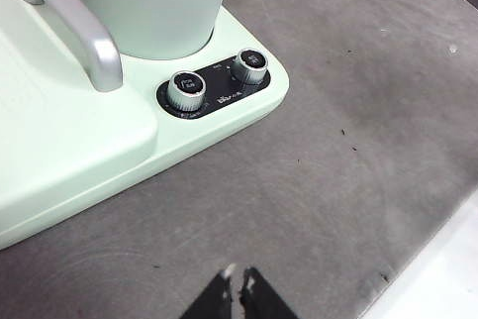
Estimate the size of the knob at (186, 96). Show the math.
Real span ≈ 3.7 cm
Opposite edges: (186, 71), (186, 111)
Apparent span = 111 − 71 = 40 px
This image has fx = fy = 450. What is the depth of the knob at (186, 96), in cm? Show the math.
Depth = focal length × real span / apparent span = 450 × 3.7 / 40 = 41.6 cm
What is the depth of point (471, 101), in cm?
66.5
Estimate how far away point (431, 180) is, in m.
0.54
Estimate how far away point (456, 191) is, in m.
0.54
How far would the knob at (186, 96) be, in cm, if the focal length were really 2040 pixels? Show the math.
Depth = focal length × real span / apparent span = 2040 × 3.7 / 40 = 188.7 cm
